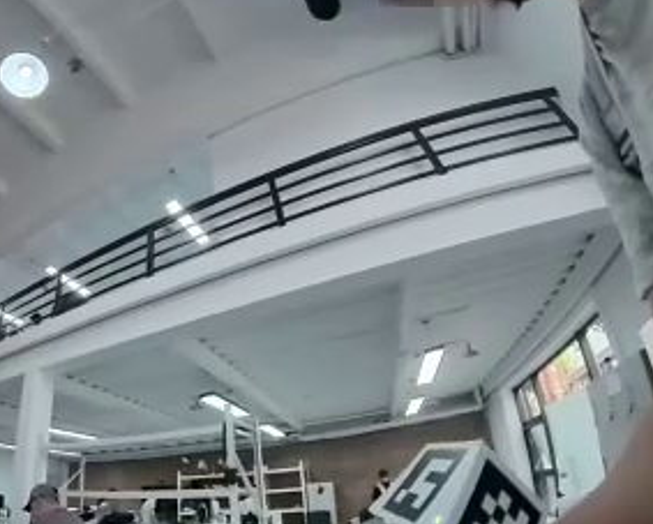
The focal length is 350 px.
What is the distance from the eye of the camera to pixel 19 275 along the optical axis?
17.915 ft

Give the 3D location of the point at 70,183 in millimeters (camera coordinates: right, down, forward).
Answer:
(-3528, -1373, 4229)

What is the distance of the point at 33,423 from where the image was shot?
2.117 metres

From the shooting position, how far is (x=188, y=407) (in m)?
4.892

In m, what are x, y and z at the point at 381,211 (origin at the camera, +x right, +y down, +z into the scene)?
(0.374, -0.341, 2.551)

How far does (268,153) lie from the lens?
12.149 ft

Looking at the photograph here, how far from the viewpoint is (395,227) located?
8.373 ft

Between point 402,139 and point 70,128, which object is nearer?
point 402,139

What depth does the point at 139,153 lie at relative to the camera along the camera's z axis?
13.687 ft

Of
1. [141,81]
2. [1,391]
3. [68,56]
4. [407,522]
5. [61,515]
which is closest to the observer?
[407,522]

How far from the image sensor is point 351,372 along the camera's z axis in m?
4.911

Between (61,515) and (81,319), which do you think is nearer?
(61,515)

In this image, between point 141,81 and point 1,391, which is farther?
point 141,81

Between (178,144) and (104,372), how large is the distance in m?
3.029

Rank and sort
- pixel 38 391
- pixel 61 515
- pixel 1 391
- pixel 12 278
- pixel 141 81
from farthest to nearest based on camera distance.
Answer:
pixel 12 278 > pixel 141 81 > pixel 1 391 > pixel 38 391 > pixel 61 515

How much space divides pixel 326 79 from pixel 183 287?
3036mm

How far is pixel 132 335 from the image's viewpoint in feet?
8.066

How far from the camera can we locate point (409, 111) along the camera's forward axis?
3.659m

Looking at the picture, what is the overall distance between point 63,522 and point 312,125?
4076mm

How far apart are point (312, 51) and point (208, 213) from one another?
253.5 cm

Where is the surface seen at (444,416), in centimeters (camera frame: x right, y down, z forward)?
(227.5, 262.8, 626.5)

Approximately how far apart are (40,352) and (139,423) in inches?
105.75

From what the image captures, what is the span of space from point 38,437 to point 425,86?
5.207 meters
